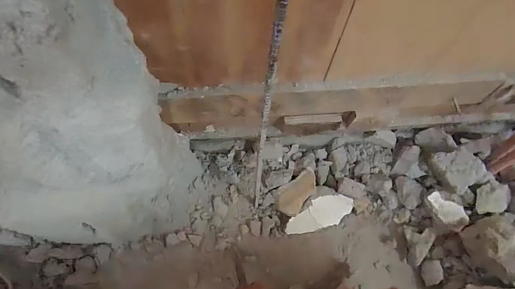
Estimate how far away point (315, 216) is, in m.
0.711
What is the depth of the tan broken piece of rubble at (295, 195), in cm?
70.5
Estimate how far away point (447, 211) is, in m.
0.662
